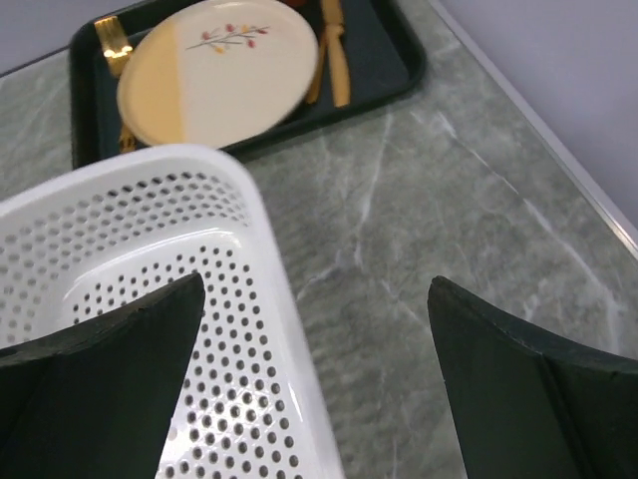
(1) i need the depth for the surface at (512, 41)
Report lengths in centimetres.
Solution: 37.0 centimetres
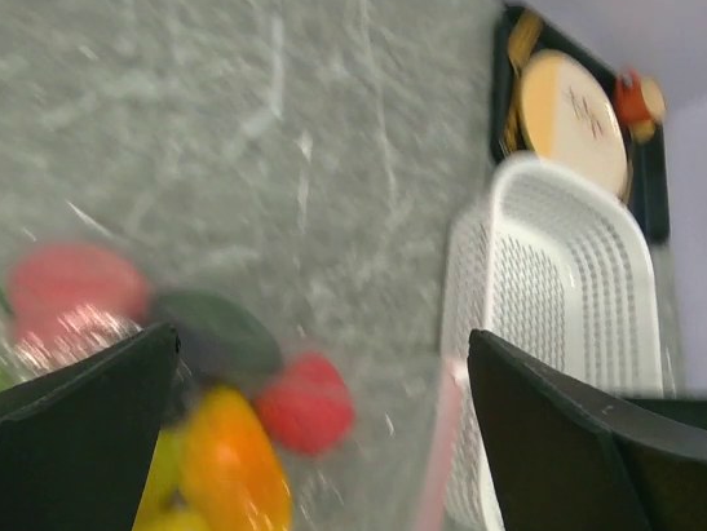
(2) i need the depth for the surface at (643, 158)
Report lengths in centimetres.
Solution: 75.4 centimetres
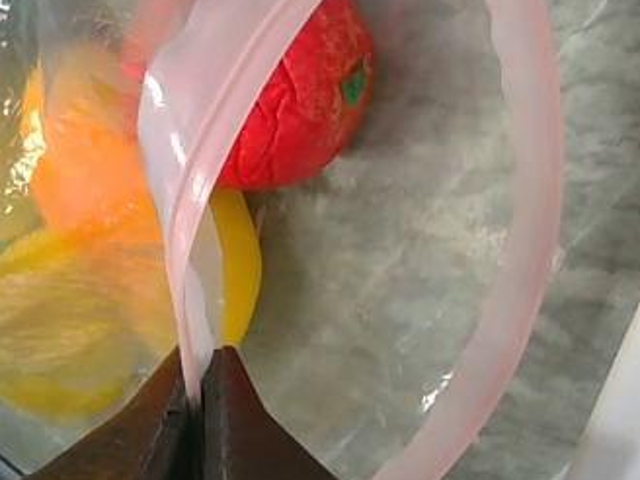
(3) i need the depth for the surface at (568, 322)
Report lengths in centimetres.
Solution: 21.7 centimetres
